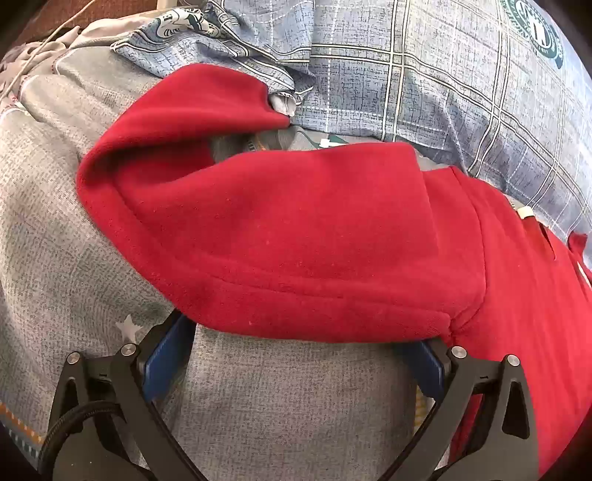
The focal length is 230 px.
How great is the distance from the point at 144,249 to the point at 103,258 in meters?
0.02

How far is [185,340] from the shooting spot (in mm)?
88

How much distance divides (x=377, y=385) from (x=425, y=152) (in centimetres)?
27.3

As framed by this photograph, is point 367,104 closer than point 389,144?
No

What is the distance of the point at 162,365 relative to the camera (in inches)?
2.61

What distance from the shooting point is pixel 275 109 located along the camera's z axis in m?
0.22

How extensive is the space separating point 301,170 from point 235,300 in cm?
7.8

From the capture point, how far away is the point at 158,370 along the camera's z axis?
0.205 ft

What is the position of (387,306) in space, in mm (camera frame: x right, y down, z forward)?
(37, 25, 82)

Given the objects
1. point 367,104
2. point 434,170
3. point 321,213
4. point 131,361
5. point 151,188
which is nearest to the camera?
point 131,361

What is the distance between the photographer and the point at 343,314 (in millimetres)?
81

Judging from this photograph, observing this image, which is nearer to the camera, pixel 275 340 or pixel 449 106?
pixel 275 340

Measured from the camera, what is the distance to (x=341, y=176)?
0.12 meters

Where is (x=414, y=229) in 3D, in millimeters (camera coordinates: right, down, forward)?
(66, -7, 112)

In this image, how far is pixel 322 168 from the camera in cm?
12.6

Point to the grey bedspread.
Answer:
(66, 241)

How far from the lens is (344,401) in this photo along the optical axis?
81 mm

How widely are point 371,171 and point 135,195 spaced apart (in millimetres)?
122
